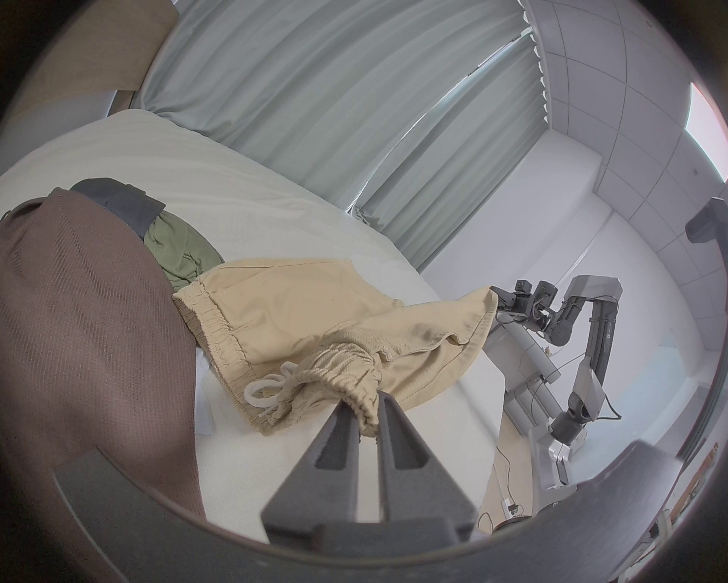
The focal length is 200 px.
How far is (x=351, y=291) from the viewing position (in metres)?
0.438

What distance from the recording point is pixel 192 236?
0.198 m

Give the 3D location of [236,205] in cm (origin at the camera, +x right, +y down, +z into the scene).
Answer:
(-29.3, -19.8, 38.3)

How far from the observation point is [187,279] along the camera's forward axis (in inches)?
6.91

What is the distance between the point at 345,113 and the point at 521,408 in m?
3.131

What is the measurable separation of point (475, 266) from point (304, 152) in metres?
2.002

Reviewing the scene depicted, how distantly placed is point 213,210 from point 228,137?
79.6cm

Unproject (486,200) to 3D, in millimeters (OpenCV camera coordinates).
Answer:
(1448, -1069, 1957)

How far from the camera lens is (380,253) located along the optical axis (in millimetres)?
1037

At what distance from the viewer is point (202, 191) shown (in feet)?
1.053

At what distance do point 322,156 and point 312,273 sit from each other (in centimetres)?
99.0

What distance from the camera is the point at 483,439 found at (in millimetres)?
362

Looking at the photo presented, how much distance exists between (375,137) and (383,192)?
0.419 m

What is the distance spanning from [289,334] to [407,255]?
194.4 centimetres

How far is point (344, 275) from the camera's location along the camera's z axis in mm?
495

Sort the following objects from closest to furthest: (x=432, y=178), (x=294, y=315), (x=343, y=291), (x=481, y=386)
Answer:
(x=294, y=315) → (x=343, y=291) → (x=481, y=386) → (x=432, y=178)

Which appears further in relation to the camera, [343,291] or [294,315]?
[343,291]

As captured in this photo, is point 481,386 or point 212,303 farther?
point 481,386

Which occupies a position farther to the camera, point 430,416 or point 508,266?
point 508,266

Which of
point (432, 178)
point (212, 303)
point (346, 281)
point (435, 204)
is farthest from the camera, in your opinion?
point (435, 204)

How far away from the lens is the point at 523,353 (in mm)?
1992

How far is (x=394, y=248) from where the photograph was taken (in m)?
1.588

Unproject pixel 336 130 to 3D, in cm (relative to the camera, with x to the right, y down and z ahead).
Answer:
(-15.2, -91.0, 91.3)
